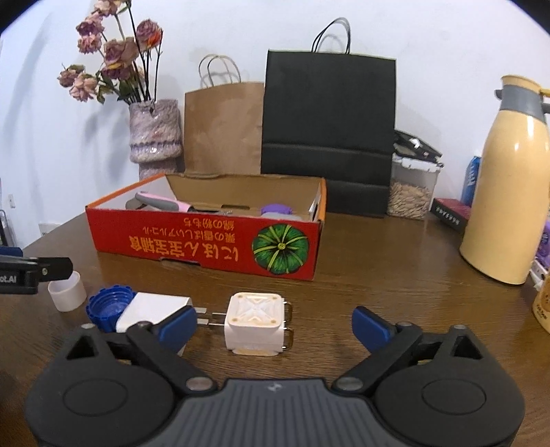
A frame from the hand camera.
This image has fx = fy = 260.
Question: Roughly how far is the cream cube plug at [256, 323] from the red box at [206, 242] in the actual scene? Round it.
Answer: 5 in.

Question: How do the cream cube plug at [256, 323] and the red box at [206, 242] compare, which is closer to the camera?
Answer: The cream cube plug.

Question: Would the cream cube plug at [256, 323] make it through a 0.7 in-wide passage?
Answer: No.

